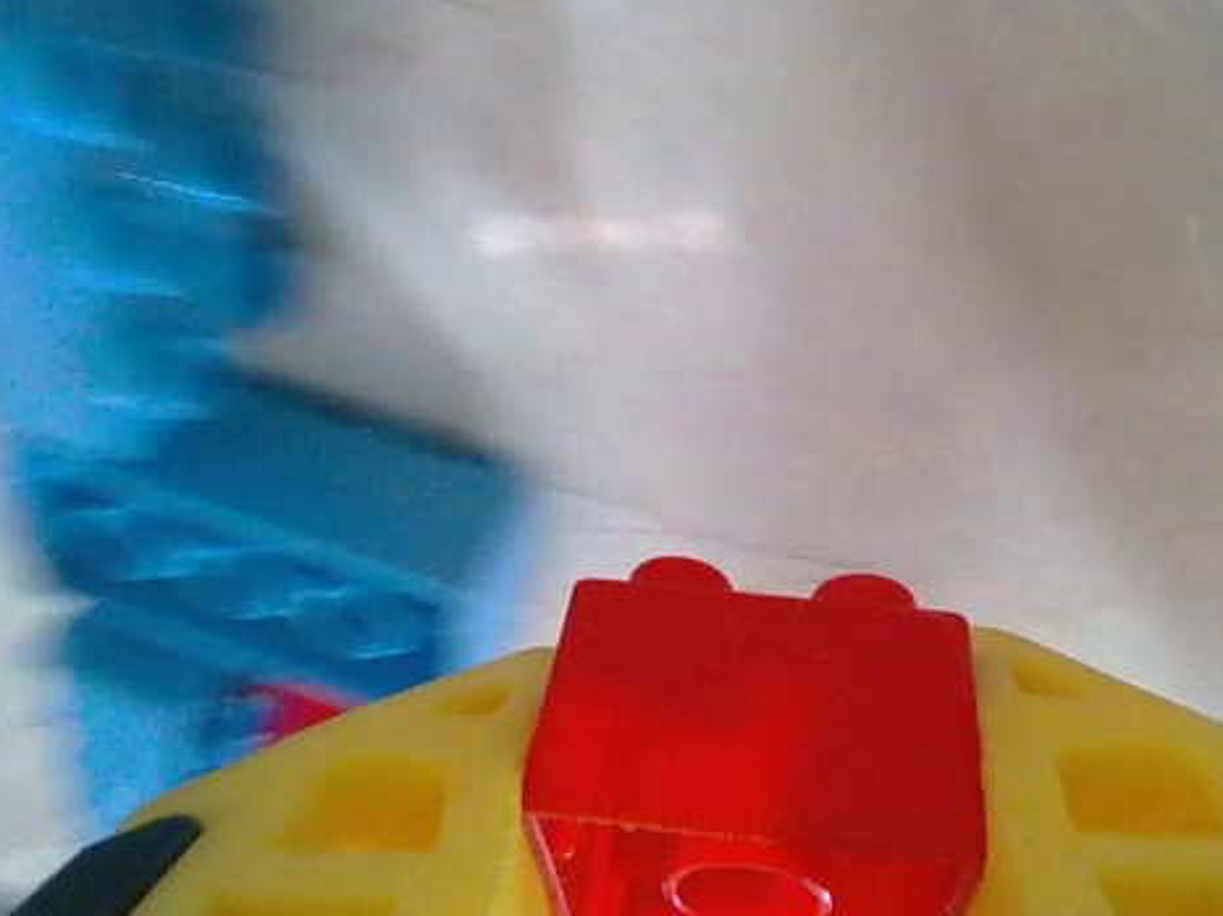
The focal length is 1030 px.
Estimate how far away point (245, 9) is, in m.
0.108
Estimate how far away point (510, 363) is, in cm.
12.8
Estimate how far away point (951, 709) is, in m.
0.070
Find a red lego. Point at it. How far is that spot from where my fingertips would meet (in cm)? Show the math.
Where the fingertips would meet: at (749, 699), depth ≈ 9.3 cm
Red lego: at (754, 765), depth ≈ 6.7 cm
Ahead = object depth − fingertip depth = 6.7 − 9.3 = -2.6 cm
Right of the fingertips ≈ 0.0 cm
Down from the fingertips ≈ -0.6 cm
Straight-line distance = √(ahead² + right² + down²) = √((-2.6)² + 0.0² + (-0.6)²) = 2.7 cm
